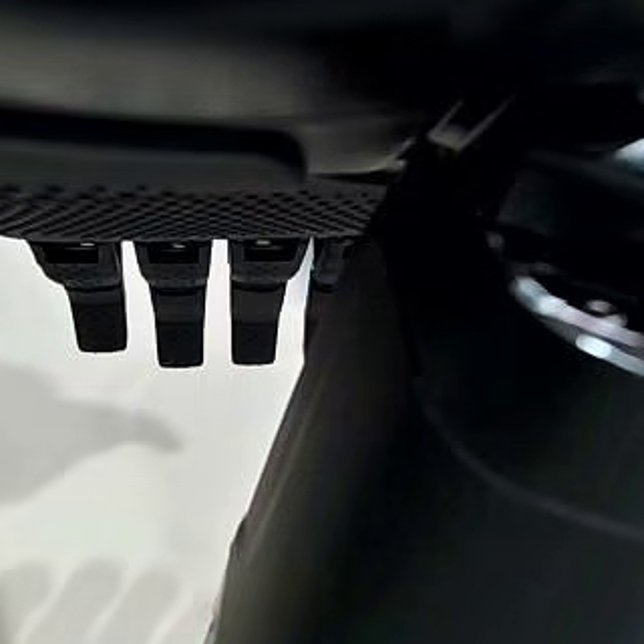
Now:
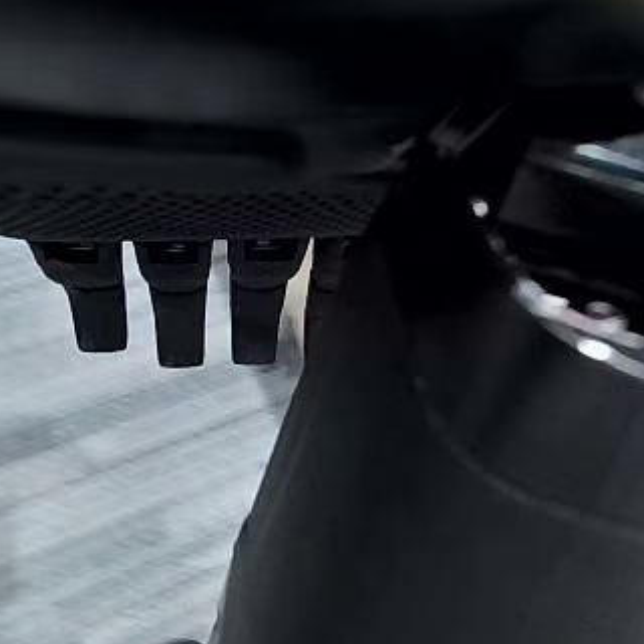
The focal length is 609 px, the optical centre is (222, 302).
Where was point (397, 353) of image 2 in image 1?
on the gripper
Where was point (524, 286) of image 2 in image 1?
on the gripper
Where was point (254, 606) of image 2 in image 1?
on the gripper
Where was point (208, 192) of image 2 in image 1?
on the gripper
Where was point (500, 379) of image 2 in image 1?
on the gripper
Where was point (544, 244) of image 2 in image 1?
on the gripper
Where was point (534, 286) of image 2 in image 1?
on the gripper
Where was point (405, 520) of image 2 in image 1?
on the gripper
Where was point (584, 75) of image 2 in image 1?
on the gripper
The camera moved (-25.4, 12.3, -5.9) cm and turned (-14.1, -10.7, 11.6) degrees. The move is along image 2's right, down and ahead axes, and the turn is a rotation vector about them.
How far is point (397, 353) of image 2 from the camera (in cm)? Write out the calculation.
Match in image 1: it moves with the camera, so can't triangulate
Estimated depth: about 5.9 cm
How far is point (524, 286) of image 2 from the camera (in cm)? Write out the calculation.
Match in image 1: it moves with the camera, so can't triangulate
Estimated depth: about 5.2 cm
